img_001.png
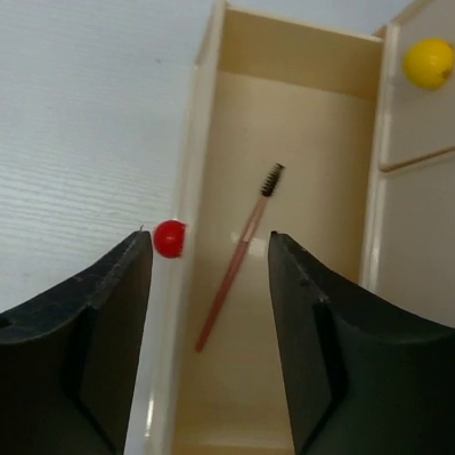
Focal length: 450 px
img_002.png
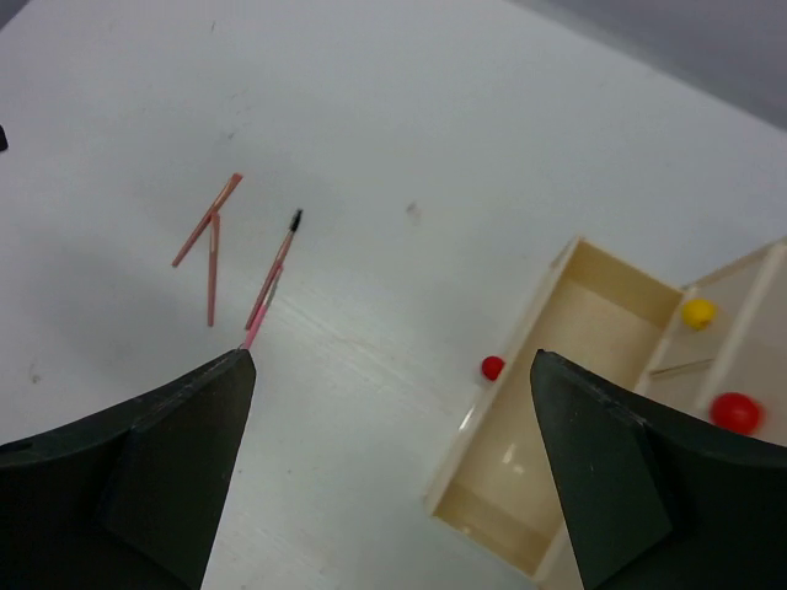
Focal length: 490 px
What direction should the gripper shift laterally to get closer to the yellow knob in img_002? right
